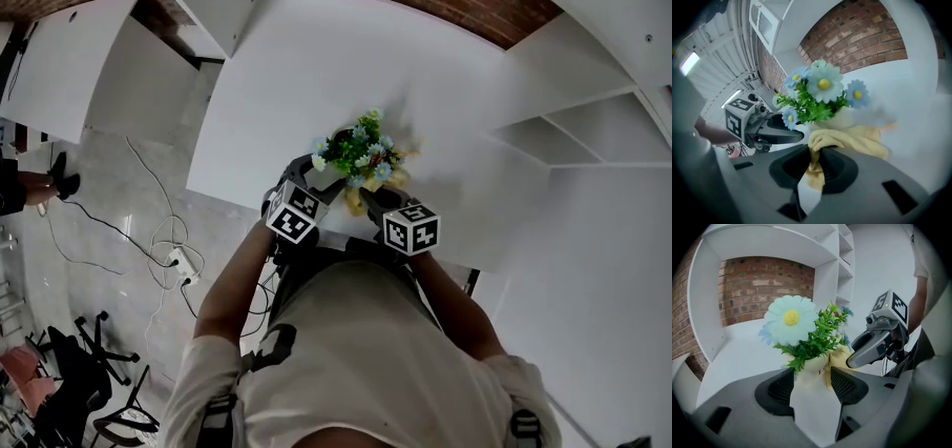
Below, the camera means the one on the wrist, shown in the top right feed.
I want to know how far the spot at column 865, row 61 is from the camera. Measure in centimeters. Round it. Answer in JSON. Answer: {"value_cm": 31}
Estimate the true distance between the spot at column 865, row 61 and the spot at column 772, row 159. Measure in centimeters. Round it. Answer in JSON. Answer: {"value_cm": 60}
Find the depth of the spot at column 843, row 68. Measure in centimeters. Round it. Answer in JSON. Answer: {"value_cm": 45}
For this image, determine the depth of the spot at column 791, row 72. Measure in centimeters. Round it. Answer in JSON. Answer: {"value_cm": 48}
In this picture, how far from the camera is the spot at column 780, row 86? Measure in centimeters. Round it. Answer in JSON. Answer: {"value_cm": 168}
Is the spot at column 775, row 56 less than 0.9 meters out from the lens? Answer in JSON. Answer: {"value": true}
